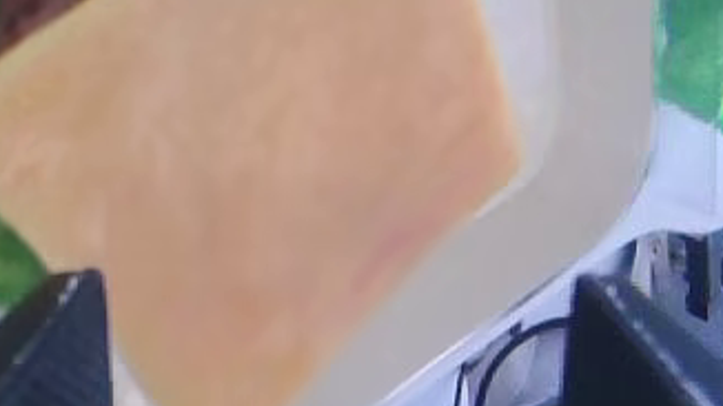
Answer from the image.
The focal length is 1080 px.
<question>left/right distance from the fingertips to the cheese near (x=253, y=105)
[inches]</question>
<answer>Measured left/right from the fingertips, the cheese near (x=253, y=105) sits 0.5 in left.</answer>
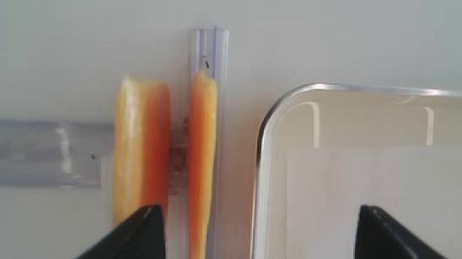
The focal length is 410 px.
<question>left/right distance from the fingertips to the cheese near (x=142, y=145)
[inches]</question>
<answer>Measured left/right from the fingertips, the cheese near (x=142, y=145) sits 1.4 in left.</answer>
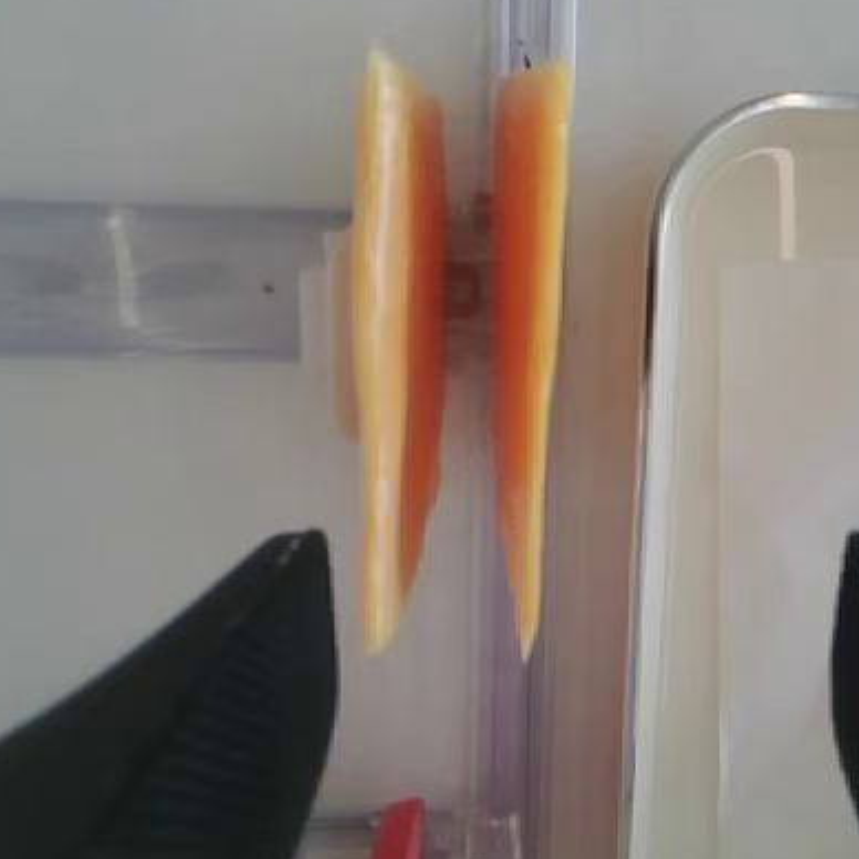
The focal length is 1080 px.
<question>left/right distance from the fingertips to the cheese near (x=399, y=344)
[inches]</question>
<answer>Measured left/right from the fingertips, the cheese near (x=399, y=344) sits 1.0 in left.</answer>
